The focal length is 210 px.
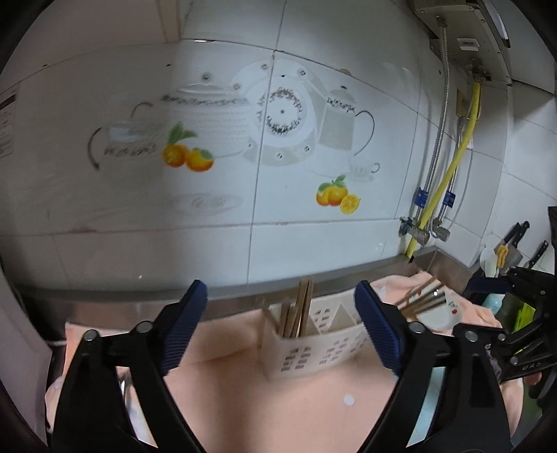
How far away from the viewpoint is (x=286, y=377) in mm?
282

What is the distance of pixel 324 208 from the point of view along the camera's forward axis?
13.81 inches

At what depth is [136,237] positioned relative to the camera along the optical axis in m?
0.246

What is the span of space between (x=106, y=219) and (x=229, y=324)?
24.9 centimetres

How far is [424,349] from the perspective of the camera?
59 mm

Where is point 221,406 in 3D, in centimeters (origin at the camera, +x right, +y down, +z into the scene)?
(-8.8, 27.0, 22.8)

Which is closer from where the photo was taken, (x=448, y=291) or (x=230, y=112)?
(x=230, y=112)

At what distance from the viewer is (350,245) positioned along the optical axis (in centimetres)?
41.6

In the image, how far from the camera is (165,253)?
274mm

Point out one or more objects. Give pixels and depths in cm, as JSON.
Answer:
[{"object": "yellow hose", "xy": [453, 164], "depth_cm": 37.0}, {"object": "cream slotted utensil caddy", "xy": [306, 352], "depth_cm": 25.3}, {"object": "steel counter ledge", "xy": [331, 279], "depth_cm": 40.5}, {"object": "pink towel", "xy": [226, 383], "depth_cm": 26.8}]

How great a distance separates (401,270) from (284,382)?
41.9 centimetres

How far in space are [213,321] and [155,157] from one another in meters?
0.262

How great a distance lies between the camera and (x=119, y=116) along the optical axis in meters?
0.175

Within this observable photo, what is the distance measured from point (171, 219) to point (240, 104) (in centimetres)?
17.1

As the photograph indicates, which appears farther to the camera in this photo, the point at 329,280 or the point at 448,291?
the point at 448,291

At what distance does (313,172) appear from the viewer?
31.2 centimetres

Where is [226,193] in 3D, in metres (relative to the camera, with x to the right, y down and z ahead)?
(-0.071, -0.043, 0.275)

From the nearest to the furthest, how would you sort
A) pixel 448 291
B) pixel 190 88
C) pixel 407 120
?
pixel 190 88
pixel 407 120
pixel 448 291
